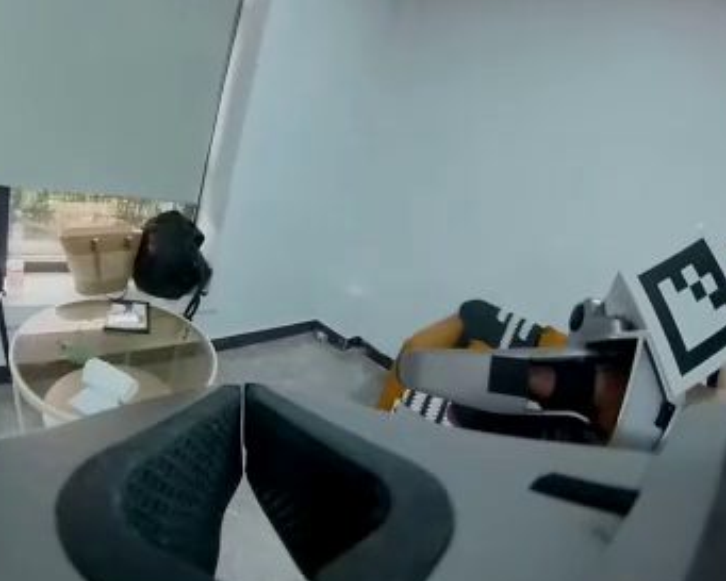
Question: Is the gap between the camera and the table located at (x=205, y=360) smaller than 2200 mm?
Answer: yes

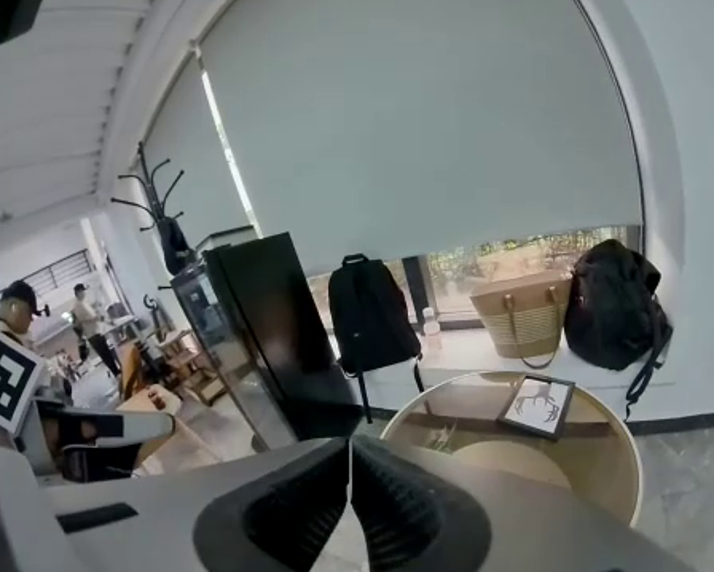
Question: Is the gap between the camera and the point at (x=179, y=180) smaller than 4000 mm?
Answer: yes

